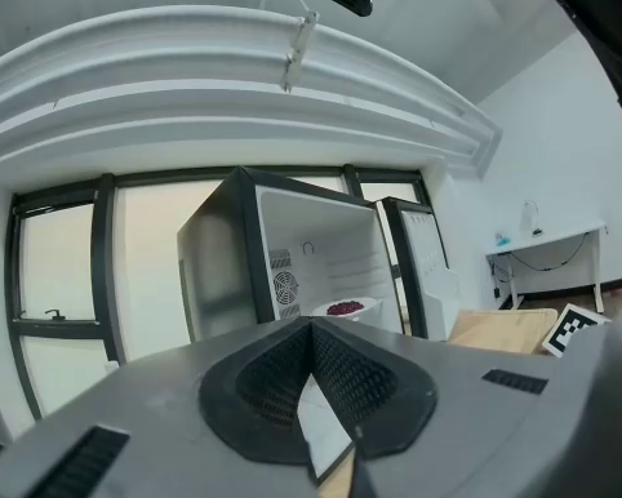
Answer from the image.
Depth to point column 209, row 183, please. 1.066m
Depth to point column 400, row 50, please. 1.256m
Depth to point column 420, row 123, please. 1.267m
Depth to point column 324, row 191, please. 0.333m
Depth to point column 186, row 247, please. 0.366m
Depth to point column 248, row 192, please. 0.213m
